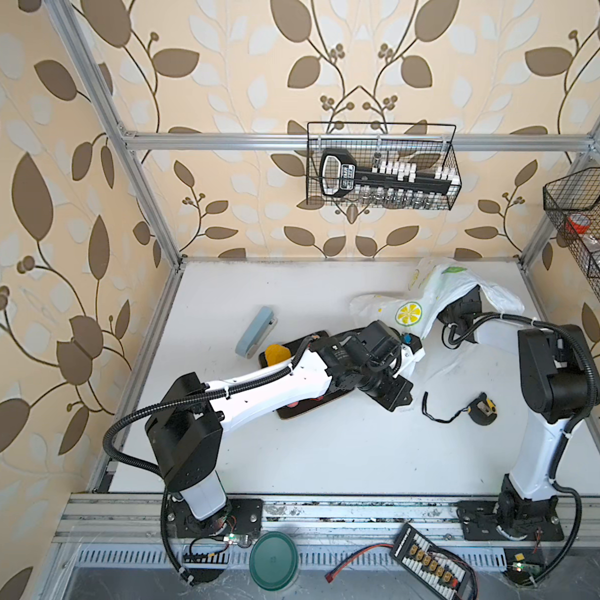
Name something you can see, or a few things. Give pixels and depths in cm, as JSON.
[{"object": "green round lid", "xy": [274, 561], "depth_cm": 62.5}, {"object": "black connector board", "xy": [425, 561], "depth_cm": 69.5}, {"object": "black tool set in basket", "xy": [395, 181], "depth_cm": 83.2}, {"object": "red black cable", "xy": [357, 556], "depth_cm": 71.8}, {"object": "small black strap tool", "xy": [482, 411], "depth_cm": 87.7}]
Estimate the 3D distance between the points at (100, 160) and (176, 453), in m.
0.772
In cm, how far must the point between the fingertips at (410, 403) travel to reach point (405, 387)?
11.1
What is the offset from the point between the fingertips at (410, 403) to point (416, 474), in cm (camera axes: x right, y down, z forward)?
2.9, 17.9, 6.8
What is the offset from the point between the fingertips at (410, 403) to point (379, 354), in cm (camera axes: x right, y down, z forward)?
-8.2, -12.1, -12.9
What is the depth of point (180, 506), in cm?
76.5
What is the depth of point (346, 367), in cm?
56.7
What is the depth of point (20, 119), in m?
0.659
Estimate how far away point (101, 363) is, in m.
0.898
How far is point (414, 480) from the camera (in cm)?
82.5
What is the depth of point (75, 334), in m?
0.790
